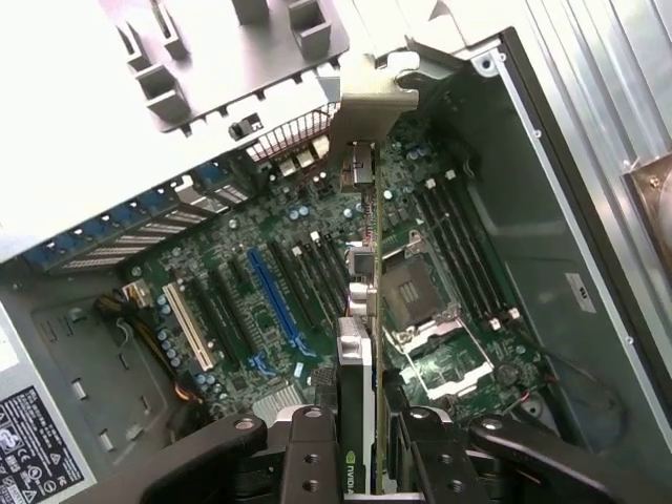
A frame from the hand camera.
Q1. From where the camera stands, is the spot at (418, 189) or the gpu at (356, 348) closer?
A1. the gpu at (356, 348)

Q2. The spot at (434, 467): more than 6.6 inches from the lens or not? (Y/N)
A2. N

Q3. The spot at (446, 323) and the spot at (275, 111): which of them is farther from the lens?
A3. the spot at (446, 323)

